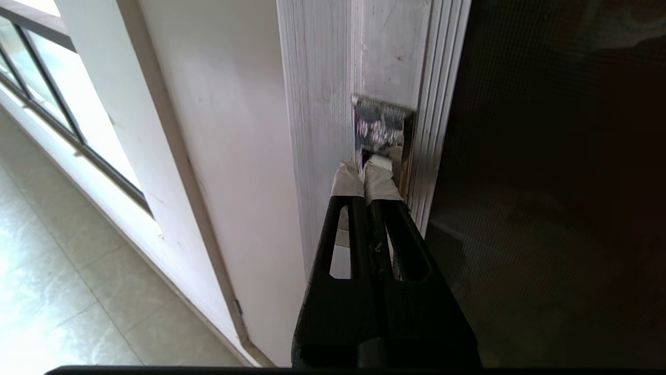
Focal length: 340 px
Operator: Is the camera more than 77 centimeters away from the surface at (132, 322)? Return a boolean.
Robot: true
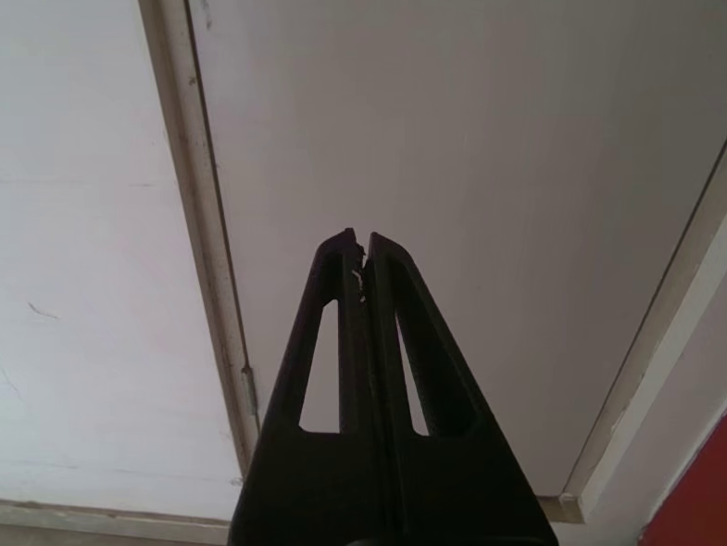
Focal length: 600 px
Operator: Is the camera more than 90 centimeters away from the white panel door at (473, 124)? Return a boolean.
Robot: false
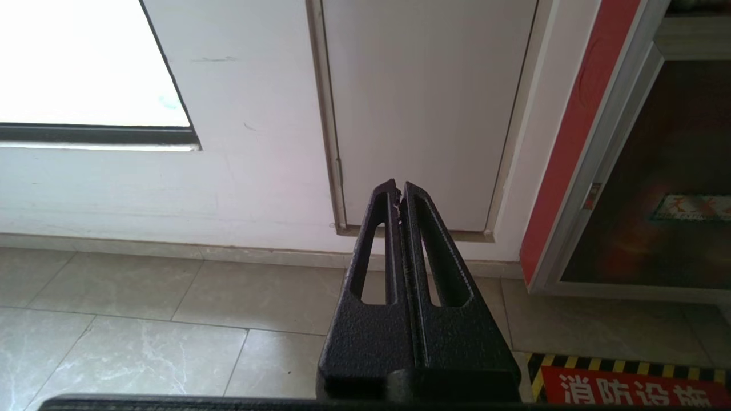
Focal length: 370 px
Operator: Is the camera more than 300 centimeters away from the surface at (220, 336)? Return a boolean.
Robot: false
